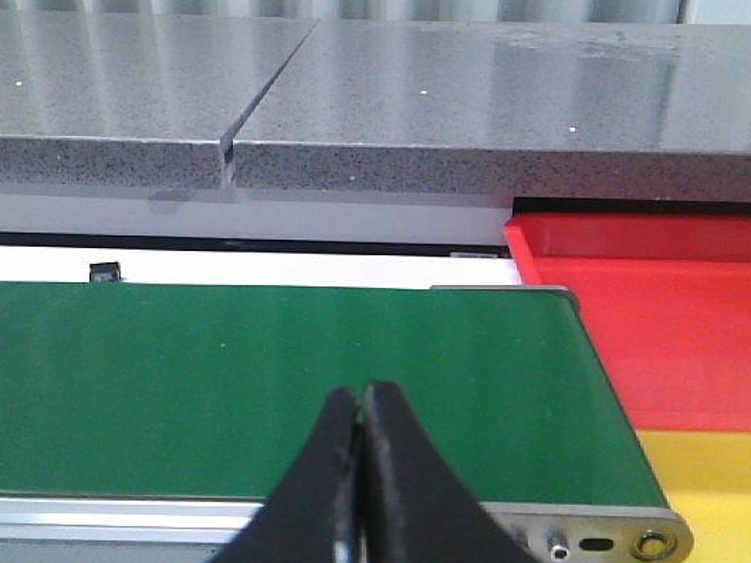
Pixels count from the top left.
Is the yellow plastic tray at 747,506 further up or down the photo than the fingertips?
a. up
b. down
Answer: b.
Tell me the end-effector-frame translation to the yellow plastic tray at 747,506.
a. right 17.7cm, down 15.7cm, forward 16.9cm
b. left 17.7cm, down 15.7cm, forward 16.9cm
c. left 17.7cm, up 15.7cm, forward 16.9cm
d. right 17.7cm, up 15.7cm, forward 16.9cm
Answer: a.
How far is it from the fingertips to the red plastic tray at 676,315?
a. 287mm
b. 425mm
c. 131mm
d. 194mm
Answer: b.
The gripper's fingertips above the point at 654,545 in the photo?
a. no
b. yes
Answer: b.
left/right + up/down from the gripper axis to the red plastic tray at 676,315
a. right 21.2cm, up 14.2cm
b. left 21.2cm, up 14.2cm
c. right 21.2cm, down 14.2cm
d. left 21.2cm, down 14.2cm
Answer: c.
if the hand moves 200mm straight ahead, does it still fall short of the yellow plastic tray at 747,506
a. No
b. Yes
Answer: a.
